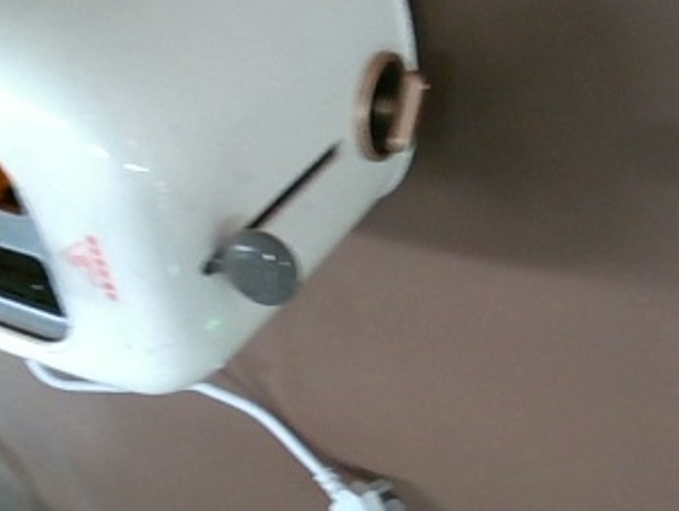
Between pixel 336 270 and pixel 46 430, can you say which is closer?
pixel 336 270

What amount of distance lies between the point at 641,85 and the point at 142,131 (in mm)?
182

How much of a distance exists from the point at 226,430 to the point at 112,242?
1.224 feet

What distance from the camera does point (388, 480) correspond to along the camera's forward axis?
540 mm

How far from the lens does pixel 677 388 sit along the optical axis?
38.7 centimetres

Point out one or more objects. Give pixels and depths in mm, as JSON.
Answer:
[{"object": "button", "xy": [254, 268], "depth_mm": 252}, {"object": "toaster", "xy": [153, 71], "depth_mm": 248}]

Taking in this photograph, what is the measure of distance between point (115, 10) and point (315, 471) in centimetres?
36.0

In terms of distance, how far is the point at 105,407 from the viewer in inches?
26.43

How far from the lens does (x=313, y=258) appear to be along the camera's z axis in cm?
31.9

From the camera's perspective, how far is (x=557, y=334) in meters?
0.41

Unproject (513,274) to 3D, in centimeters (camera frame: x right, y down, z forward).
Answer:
(7.9, 0.9, 39.8)

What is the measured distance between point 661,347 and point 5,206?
27.0cm

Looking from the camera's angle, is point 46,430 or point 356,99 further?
point 46,430

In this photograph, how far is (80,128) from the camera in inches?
9.31

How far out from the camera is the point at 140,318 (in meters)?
0.27

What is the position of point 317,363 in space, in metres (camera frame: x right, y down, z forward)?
(-0.012, 0.063, 0.508)

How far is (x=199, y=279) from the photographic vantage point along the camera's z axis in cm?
26.0

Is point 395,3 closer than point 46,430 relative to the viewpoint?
Yes
